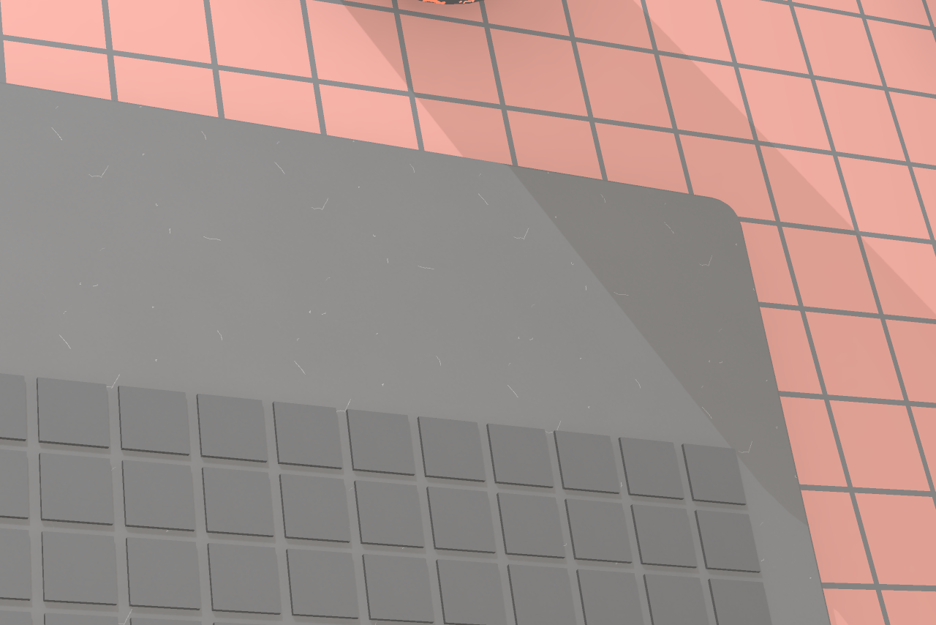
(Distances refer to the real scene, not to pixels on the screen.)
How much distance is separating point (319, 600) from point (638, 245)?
0.154 meters

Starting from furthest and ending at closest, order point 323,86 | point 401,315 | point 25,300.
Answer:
point 323,86 > point 401,315 > point 25,300

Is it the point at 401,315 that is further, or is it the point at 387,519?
the point at 401,315

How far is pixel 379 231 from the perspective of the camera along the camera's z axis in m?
0.547

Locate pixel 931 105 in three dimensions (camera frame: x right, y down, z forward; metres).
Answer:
(0.150, -0.067, 0.691)

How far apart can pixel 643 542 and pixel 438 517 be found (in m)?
0.056

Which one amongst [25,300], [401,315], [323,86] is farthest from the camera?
[323,86]

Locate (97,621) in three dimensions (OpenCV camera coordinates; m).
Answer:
(-0.079, 0.066, 0.457)

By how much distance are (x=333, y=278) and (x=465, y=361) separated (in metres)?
0.039

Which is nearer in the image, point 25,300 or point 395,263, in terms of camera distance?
point 25,300

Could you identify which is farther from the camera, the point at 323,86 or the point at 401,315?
the point at 323,86

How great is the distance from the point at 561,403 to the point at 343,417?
63mm

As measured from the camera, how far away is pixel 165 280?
1.675ft

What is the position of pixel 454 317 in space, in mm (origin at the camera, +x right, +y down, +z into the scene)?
(-3, 1, 543)

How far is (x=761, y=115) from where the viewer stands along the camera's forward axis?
2.140 ft

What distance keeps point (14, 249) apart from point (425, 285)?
0.107m

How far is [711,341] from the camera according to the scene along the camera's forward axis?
0.579 metres

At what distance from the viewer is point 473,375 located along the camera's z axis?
53.7cm

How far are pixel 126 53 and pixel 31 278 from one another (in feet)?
0.283

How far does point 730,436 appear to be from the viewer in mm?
564

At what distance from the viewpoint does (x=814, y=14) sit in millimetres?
688

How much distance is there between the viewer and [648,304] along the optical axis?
1.887 feet

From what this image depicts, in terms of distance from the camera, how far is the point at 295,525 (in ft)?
1.610
